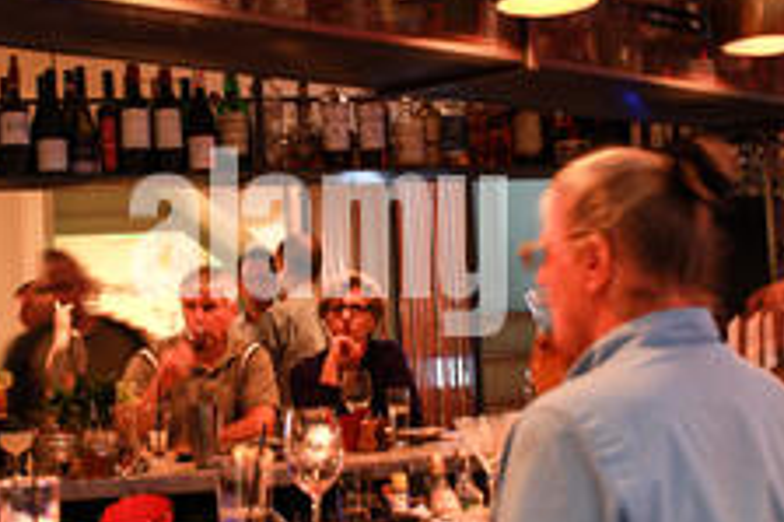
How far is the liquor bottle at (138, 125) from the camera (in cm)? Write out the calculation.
Edge pixels: (136, 65), (136, 173)
Physical span ~ 37.2 cm
Span in pixels = 173 - 65 = 108 px
Focal length ~ 1350 px
Depth = focal length * physical span / span in pixels = 1350 * 37.2 / 108 = 465.0 cm
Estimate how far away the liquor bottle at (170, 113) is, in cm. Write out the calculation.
Edge pixels: (165, 67), (170, 170)
Physical span ~ 35.7 cm
Span in pixels = sqrt((170 - 165)**2 + (170 - 67)**2) = 103 px
Depth = focal length * physical span / span in pixels = 1350 * 35.7 / 103 = 467.9 cm
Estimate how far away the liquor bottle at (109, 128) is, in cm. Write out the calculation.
Edge pixels: (106, 69), (109, 174)
Physical span ~ 36.4 cm
Span in pixels = sqrt((109 - 106)**2 + (174 - 69)**2) = 105 px
Depth = focal length * physical span / span in pixels = 1350 * 36.4 / 105 = 468.0 cm
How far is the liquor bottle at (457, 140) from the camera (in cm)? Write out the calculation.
Edge pixels: (453, 103), (456, 170)
Physical span ~ 25.3 cm
Span in pixels = sqrt((456 - 453)**2 + (170 - 103)**2) = 67 px
Depth = focal length * physical span / span in pixels = 1350 * 25.3 / 67 = 509.8 cm
